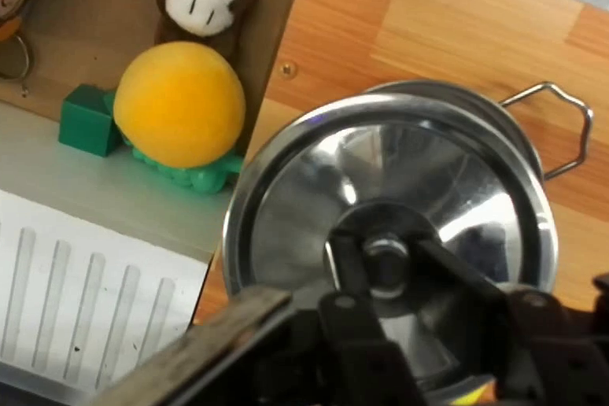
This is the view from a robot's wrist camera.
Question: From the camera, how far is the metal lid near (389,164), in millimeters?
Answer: Approx. 175 millimeters.

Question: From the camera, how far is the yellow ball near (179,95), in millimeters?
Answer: Approx. 283 millimeters.

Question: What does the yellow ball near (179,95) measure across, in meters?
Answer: Approx. 0.065 meters.

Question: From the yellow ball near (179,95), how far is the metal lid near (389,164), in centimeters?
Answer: Approx. 14.6 centimeters.

